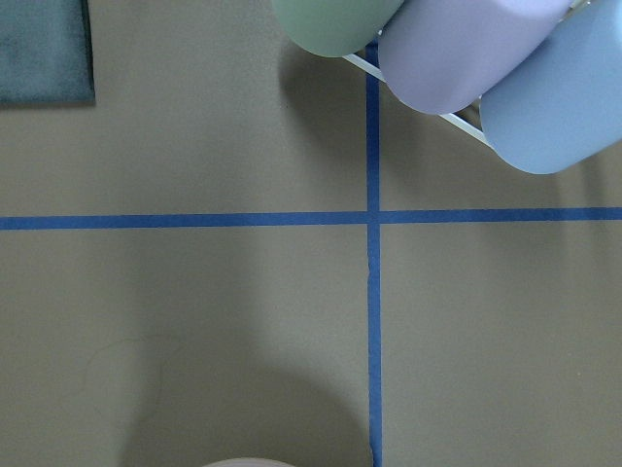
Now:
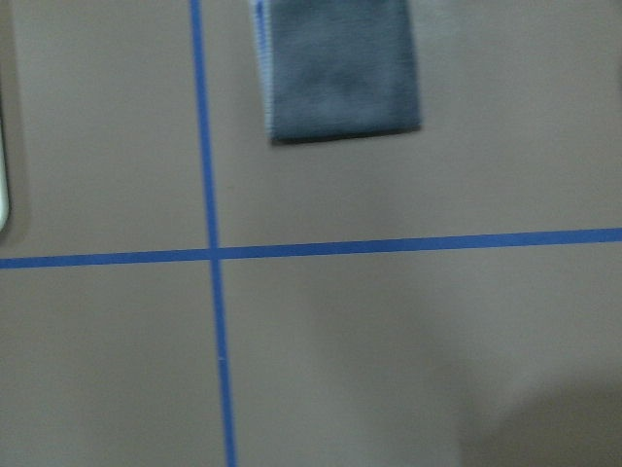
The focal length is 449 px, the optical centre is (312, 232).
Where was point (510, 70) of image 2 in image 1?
[176, 53]
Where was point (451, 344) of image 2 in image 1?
[115, 323]
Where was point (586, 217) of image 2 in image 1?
[241, 198]
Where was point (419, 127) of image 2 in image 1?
[92, 103]
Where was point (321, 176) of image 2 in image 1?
out of view
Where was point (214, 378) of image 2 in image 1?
out of view
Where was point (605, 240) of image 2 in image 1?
[258, 221]
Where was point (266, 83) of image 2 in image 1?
out of view
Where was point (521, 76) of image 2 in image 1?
[185, 60]
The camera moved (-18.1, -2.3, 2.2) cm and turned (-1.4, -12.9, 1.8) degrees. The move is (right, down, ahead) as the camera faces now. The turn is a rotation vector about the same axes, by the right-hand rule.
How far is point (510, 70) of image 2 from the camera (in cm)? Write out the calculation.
Same point in image 1: (176, 53)
Lens distortion: small
Without the rotation = (176, 53) rotated by (1.4, 12.9, -1.8) degrees = (275, 51)
Disparity in x = 275 - 510 = -235 px
Pixels from centre = 275 - 312 = -37 px
Depth = (focal length × move right - pixels from centre × move ahead) / disparity = (449 × (-18.1) - (-37) × 2.2) / (-235) = (-8126.9 - (-81.4)) / (-235) = -8045.5 / (-235) = 34.2 cm
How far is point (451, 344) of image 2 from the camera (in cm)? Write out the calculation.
Same point in image 1: (115, 323)
Lens distortion: small
Without the rotation = (115, 323) rotated by (1.4, 12.9, -1.8) degrees = (230, 310)
Disparity in x = 230 - 451 = -221 px
Pixels from centre = 230 - 312 = -82 px
Depth = (focal length × move right - pixels from centre × move ahead) / disparity = (449 × (-18.1) - (-82) × 2.2) / (-221) = (-8126.9 - (-180.4)) / (-221) = -7946.5 / (-221) = 36.0 cm
